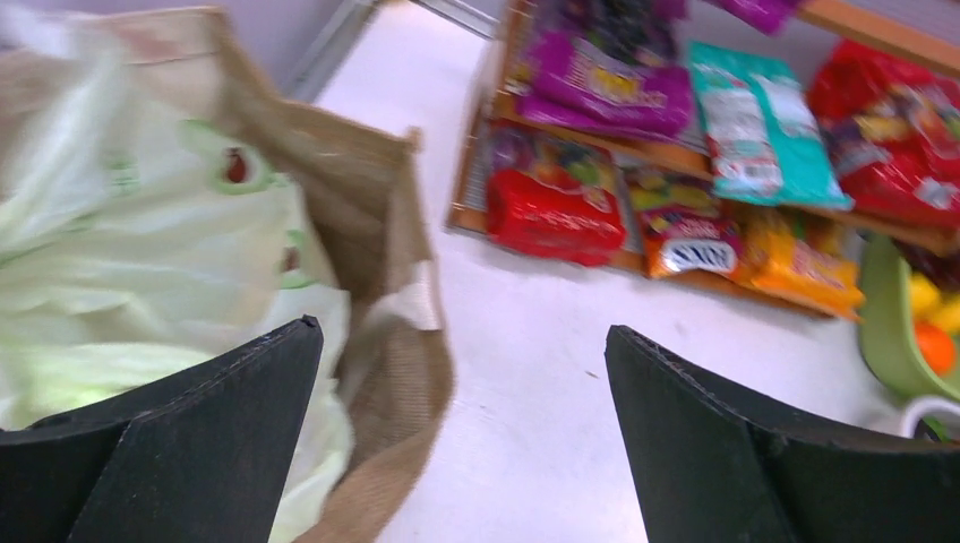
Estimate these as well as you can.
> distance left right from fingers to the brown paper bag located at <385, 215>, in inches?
left 2.0
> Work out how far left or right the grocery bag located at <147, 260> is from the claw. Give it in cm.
left 16.0
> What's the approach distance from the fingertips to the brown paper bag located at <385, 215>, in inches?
5.3
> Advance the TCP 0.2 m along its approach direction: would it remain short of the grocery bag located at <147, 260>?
nope
